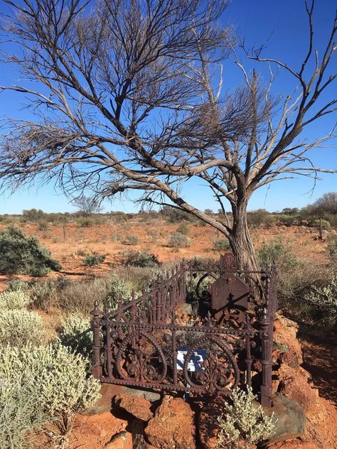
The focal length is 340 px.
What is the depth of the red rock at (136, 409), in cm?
316.8
